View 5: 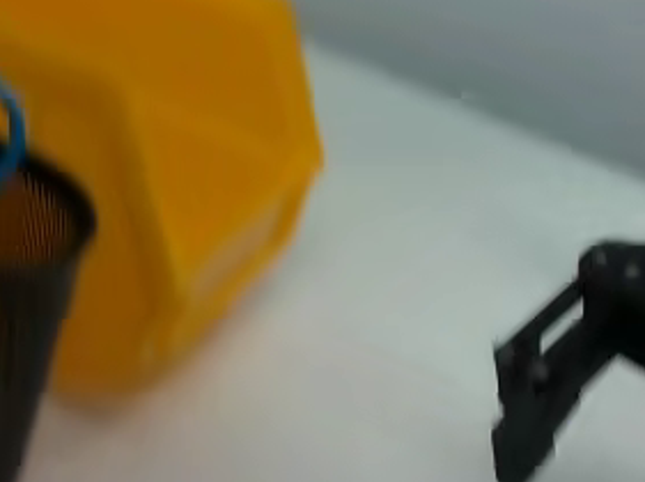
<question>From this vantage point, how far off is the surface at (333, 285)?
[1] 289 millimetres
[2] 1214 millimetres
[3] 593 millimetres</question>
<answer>3</answer>
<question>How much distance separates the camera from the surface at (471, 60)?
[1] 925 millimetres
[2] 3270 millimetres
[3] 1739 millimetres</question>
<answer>1</answer>
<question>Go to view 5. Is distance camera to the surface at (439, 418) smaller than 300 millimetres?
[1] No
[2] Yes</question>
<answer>1</answer>
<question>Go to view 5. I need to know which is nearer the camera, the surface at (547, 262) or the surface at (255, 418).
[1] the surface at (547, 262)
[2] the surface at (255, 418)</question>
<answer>2</answer>
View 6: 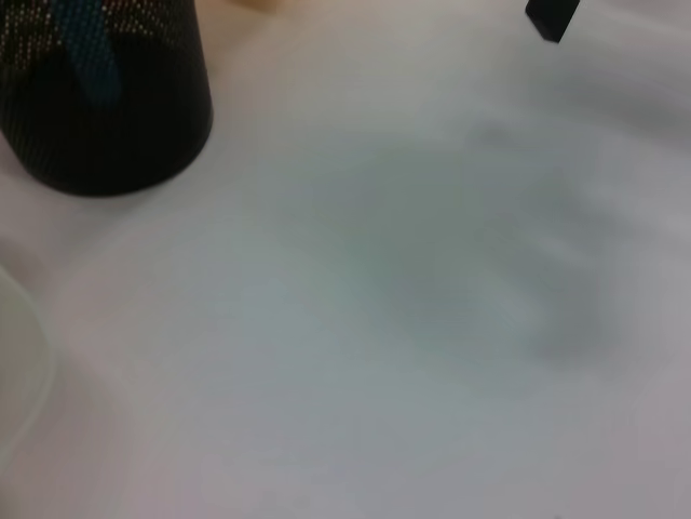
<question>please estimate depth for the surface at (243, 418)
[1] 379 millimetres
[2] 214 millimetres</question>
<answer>2</answer>
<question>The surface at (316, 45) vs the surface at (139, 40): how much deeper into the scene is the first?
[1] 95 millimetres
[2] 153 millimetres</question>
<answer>1</answer>
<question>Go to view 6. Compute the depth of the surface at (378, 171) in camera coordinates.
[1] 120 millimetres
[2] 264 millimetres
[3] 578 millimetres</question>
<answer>2</answer>
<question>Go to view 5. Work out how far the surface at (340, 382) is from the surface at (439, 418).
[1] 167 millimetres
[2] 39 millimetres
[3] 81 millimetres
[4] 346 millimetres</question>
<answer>2</answer>
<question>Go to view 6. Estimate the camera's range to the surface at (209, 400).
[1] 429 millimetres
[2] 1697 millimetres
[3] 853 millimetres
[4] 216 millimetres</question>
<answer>4</answer>
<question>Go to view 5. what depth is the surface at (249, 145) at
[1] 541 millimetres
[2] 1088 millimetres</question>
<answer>1</answer>
